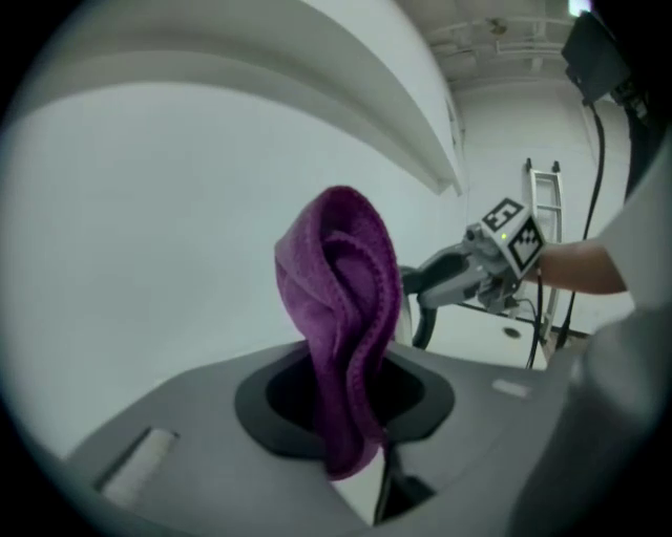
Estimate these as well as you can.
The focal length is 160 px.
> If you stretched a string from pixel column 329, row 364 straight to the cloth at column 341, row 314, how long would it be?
0.032 metres
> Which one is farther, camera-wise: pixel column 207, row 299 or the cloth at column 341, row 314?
Pixel column 207, row 299
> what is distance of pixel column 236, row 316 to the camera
0.281 metres
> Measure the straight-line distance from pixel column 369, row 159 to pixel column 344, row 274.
0.486 metres
